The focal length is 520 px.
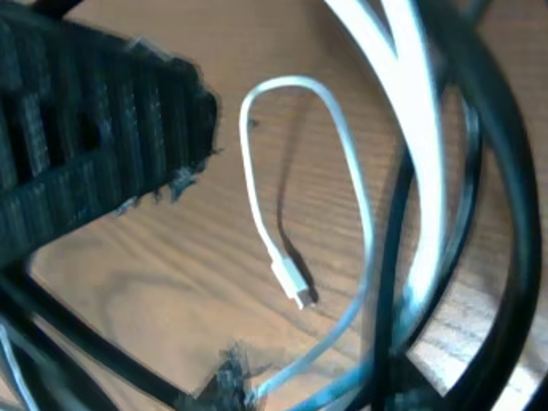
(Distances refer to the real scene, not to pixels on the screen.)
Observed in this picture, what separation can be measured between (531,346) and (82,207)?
0.141 m

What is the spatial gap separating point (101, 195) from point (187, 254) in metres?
0.209

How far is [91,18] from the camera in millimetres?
392

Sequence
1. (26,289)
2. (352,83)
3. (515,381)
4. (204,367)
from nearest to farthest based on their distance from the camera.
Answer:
(26,289)
(515,381)
(352,83)
(204,367)

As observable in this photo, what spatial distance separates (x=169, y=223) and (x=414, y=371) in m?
0.229

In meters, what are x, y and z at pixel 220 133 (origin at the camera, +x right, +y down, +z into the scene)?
(-0.027, -0.038, 0.271)

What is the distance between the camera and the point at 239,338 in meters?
0.246

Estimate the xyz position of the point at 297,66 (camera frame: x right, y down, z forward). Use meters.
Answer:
(0.011, -0.064, 0.238)

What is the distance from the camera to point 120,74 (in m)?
0.070

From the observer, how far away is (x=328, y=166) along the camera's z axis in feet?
0.718

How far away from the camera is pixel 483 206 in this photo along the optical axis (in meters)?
0.170

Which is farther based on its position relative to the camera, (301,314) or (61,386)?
(301,314)

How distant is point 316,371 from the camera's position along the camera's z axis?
212 millimetres

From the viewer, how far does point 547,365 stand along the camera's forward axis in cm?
15.2

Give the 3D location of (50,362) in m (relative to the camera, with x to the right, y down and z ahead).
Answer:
(-0.041, 0.029, 0.096)

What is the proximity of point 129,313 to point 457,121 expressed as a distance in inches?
8.75

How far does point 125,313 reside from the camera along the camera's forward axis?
0.317 metres

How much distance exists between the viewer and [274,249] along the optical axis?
9.28 inches

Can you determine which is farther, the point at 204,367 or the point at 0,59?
the point at 204,367

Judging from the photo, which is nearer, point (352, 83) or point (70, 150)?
point (70, 150)

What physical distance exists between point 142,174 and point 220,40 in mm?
220

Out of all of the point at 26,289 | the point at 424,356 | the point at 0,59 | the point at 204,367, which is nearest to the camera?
the point at 0,59
